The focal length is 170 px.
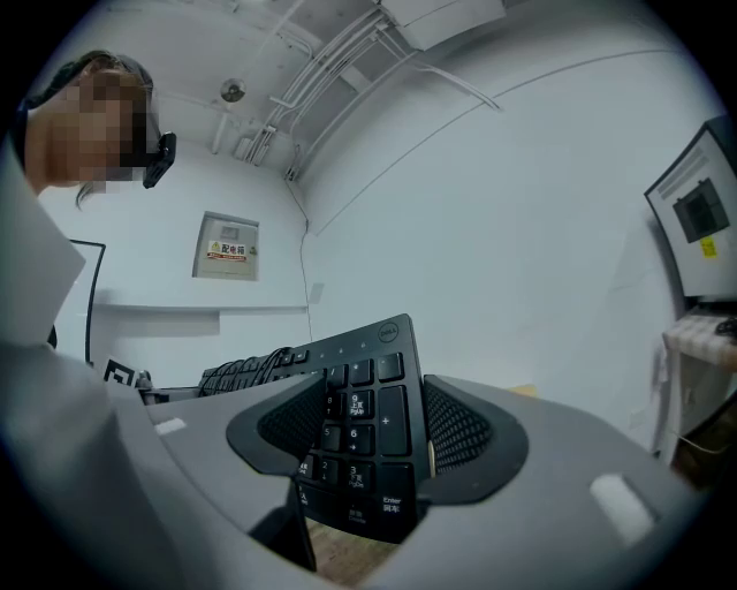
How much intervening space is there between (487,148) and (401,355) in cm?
43.7

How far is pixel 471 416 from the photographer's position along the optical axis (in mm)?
50

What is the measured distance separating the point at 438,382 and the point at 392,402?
26 millimetres

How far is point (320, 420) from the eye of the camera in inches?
3.44

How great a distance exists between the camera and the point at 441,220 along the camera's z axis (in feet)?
1.107

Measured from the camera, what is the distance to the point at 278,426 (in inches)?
2.11

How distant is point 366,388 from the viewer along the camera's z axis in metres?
0.093

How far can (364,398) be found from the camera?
8.9 centimetres

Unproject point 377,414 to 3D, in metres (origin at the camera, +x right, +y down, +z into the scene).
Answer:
(0.004, 0.064, 0.081)

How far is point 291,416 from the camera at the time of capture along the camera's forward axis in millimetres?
63

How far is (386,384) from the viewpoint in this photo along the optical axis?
0.091 meters

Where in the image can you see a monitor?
[701, 212]

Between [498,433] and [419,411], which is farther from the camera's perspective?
[419,411]

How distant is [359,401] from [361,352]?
30mm

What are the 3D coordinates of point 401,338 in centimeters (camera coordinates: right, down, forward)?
(1.9, 2.7, 10.1)

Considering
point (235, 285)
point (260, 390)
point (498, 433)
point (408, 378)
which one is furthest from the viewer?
point (235, 285)

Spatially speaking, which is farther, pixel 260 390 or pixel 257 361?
pixel 257 361

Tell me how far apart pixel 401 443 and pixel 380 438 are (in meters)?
0.011
